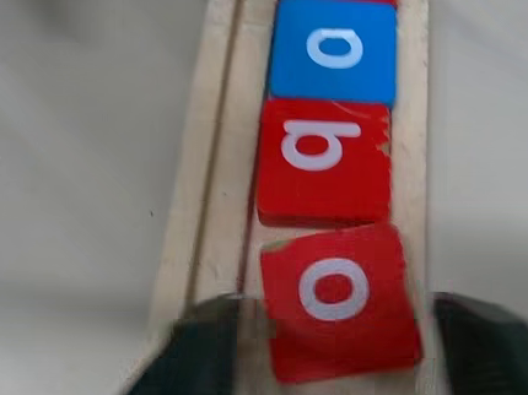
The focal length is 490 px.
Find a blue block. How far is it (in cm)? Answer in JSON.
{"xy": [351, 64], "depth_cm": 12.0}
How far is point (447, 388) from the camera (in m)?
0.098
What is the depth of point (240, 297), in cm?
11.1
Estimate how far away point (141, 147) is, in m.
0.125
